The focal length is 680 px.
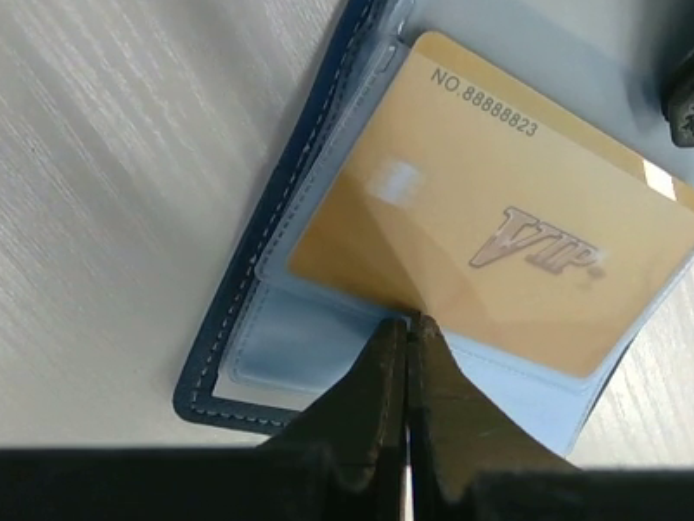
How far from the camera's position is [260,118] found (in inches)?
4.88

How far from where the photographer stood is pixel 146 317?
0.135m

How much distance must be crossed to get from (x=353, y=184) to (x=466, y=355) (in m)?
0.051

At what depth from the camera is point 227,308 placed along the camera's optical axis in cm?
13.8

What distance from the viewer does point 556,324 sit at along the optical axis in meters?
0.153

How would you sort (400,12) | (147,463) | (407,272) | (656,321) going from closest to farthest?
(147,463)
(400,12)
(407,272)
(656,321)

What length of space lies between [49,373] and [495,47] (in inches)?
4.15

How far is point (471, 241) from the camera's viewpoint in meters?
0.138

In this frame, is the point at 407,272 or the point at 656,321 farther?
the point at 656,321

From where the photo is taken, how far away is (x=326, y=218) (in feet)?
0.428

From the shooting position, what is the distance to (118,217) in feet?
0.410

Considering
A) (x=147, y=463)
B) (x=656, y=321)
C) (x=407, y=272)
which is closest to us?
(x=147, y=463)

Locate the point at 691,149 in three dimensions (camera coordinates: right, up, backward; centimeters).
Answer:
(7.8, 2.5, -14.7)

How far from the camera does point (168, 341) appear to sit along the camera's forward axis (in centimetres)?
13.9

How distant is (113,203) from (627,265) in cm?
10.8

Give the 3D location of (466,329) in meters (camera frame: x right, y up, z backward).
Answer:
(0.027, -0.015, -0.149)

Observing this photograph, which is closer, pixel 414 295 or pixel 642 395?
pixel 414 295

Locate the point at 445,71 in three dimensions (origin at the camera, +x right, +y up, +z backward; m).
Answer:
(0.018, 0.034, -0.119)

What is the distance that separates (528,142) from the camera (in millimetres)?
129

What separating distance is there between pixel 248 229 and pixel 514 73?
5.9 cm

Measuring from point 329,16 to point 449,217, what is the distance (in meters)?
0.044

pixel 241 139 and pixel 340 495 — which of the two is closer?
pixel 340 495

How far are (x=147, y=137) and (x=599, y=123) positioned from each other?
8.9 cm
